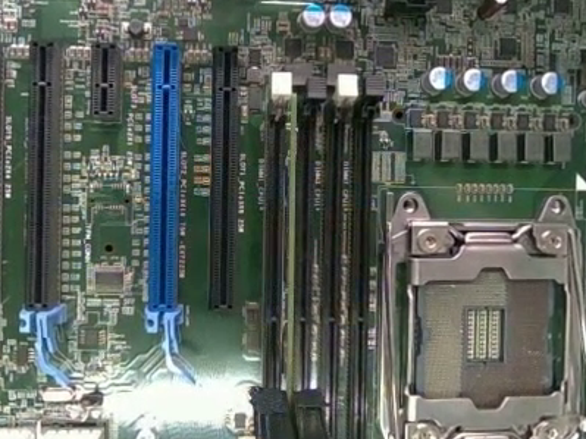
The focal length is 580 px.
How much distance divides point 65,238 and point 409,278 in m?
0.122

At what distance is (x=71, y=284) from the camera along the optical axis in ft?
0.656

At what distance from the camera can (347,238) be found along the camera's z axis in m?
0.210

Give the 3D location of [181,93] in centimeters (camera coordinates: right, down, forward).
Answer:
(-4.0, -4.5, 20.1)

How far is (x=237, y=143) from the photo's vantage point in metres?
0.203

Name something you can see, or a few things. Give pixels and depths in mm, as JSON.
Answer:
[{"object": "CPU socket", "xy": [482, 334], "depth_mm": 217}, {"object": "motherboard", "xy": [107, 201], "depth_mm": 200}]

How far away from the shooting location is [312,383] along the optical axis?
210 millimetres

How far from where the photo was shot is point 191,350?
0.677 ft

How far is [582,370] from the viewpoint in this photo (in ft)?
0.734

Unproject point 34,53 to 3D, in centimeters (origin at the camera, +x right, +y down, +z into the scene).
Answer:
(-8.9, -5.7, 19.0)

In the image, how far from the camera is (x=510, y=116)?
0.217 metres

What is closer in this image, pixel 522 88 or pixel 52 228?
pixel 52 228

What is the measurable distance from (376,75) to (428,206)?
53 mm

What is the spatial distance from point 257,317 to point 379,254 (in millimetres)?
49

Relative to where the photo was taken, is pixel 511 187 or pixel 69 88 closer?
pixel 69 88

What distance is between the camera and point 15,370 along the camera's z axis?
0.199m

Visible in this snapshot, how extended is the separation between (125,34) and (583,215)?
0.596ft

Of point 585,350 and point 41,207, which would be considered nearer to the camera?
point 41,207
